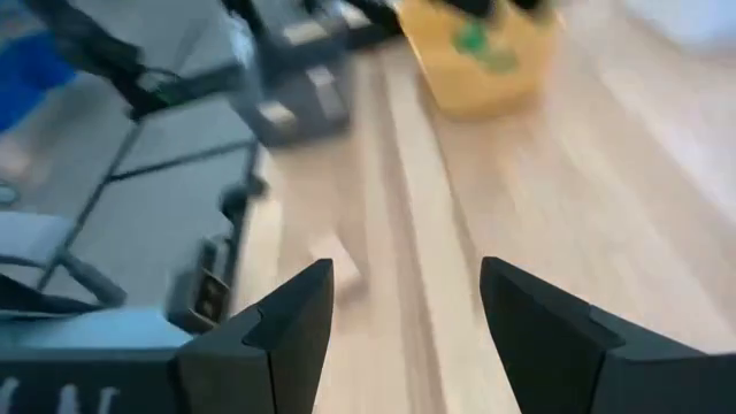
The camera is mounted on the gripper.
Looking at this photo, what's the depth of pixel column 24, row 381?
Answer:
I'd say 0.035 m.
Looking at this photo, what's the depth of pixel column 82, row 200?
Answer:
I'd say 1.915 m.
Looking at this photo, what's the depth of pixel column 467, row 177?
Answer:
I'd say 0.372 m.
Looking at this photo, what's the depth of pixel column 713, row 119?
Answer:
I'd say 0.336 m.
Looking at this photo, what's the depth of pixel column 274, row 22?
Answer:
I'd say 0.567 m.
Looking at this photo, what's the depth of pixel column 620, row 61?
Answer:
I'd say 0.418 m.
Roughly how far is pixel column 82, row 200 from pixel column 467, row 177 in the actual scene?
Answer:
Just about 2.213 m.
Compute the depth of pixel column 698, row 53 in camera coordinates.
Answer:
It's roughly 0.392 m from the lens.
